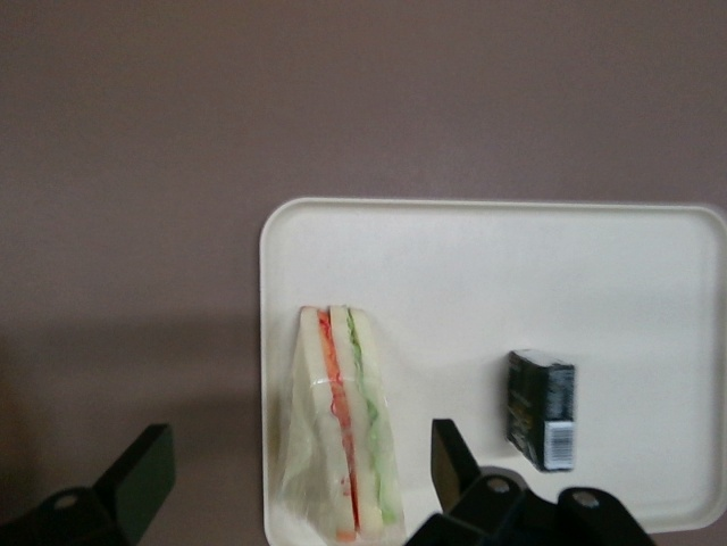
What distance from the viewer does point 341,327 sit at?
30.7 cm

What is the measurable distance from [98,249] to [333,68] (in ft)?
0.693

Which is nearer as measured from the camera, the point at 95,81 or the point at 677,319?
the point at 95,81

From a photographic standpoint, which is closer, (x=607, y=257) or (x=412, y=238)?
(x=412, y=238)

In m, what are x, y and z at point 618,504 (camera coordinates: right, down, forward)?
(0.057, 0.051, 0.099)

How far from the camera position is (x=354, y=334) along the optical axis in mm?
306

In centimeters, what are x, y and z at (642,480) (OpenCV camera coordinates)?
(22.9, 16.8, 36.4)

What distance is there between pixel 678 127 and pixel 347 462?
36.9cm

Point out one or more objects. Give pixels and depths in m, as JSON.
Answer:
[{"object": "cream tray", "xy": [477, 286], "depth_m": 0.340}, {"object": "small black box", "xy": [542, 407], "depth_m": 0.293}, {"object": "sandwich", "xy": [342, 437], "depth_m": 0.242}]

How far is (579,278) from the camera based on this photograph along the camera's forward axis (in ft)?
1.153

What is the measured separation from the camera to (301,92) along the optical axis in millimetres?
320

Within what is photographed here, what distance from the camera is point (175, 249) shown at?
0.311 meters

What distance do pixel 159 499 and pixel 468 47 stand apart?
34.8 cm

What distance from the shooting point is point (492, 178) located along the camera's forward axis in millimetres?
340

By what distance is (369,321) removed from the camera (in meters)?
0.330

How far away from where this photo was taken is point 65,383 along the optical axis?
304 mm

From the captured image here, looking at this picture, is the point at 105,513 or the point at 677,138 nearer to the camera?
the point at 105,513

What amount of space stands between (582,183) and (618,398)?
0.178m
